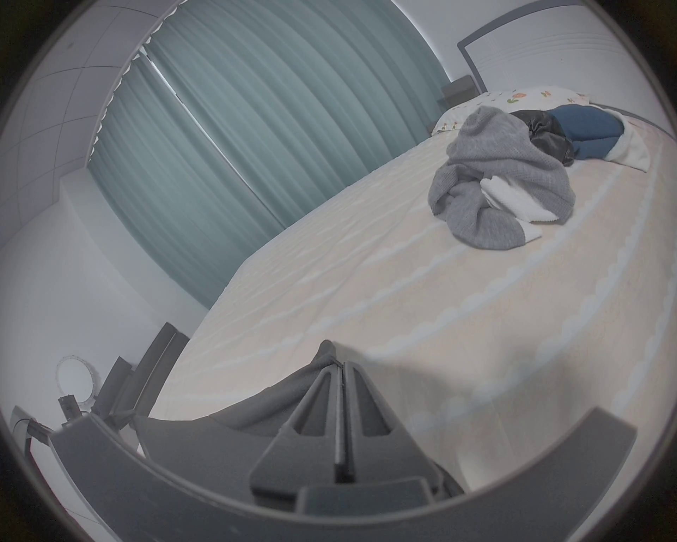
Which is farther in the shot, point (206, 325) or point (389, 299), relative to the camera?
point (206, 325)

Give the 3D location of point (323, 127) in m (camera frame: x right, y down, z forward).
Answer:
(-0.101, -0.961, 1.032)

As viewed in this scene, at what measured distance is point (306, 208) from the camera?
4.386ft

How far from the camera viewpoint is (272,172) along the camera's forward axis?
1.197 metres

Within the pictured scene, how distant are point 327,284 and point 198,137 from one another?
164.0 cm

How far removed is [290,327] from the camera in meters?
0.303

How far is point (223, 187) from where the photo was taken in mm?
1253

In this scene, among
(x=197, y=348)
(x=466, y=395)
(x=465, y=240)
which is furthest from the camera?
(x=197, y=348)

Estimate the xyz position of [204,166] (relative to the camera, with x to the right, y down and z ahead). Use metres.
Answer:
(-1.080, -0.842, 1.141)

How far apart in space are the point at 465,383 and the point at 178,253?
2393 millimetres

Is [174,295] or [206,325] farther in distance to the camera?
[174,295]

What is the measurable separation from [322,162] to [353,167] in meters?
0.217

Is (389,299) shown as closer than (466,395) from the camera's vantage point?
No

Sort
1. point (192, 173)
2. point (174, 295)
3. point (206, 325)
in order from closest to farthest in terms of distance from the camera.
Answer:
point (206, 325)
point (192, 173)
point (174, 295)

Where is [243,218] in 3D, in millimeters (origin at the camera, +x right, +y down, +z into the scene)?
(-797, -442, 1407)

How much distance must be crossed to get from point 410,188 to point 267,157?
1159 mm

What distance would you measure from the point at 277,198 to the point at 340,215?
2.960 ft

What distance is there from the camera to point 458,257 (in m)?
0.197

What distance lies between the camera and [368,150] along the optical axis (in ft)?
3.654

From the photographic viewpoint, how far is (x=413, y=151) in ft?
2.523

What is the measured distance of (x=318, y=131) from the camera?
1046 mm

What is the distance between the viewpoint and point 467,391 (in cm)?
10.4

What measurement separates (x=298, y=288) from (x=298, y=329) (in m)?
0.119
